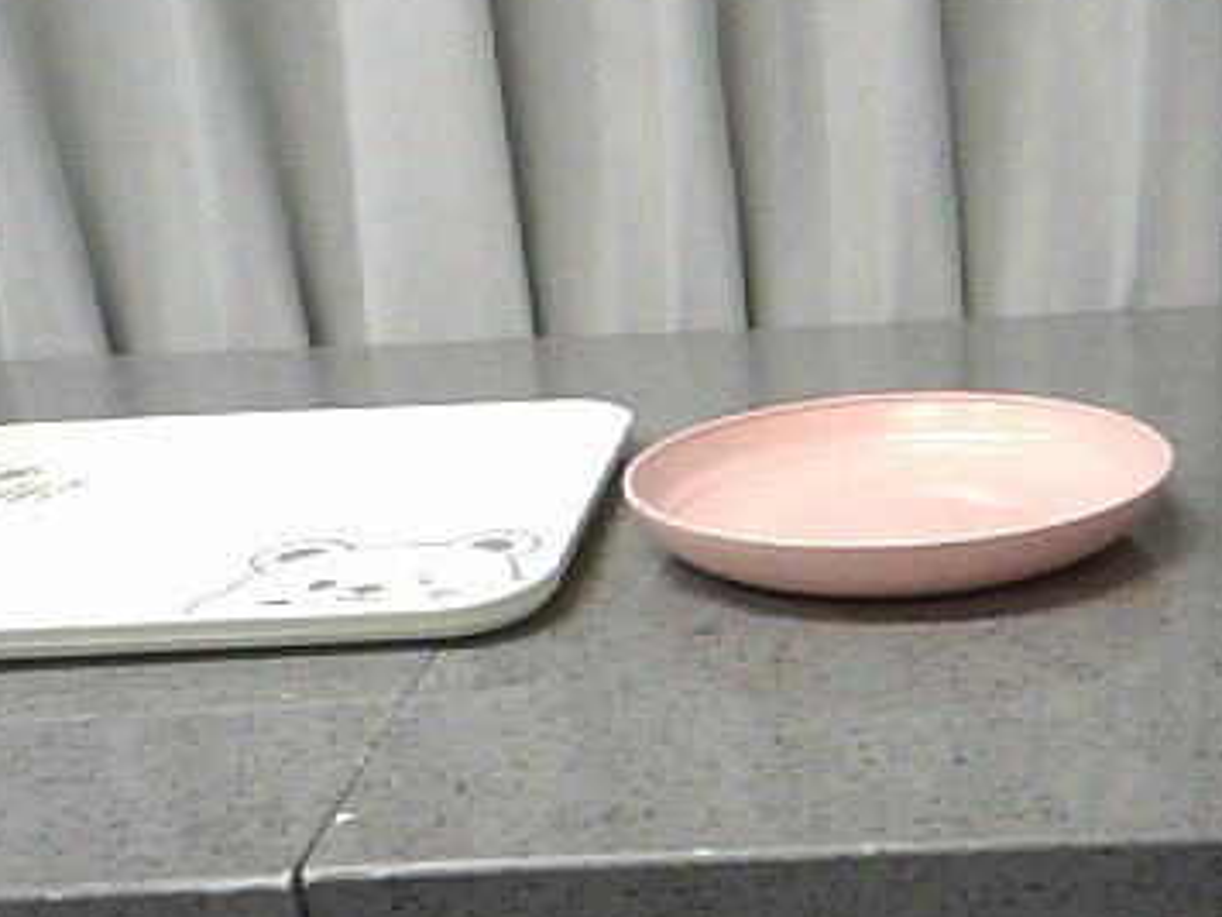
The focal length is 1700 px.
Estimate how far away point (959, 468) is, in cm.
66.9
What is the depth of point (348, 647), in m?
0.548
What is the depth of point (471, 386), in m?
0.896
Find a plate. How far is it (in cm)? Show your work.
Pixel: (877, 492)
Edges: (626, 494), (1158, 494)
Size in the image = 1158 - 626 = 532 px
Physical size: about 18.9 cm
Distance from the camera = focal length * physical size / size in the image = 1700 * 18.9 / 532 = 60.4 cm
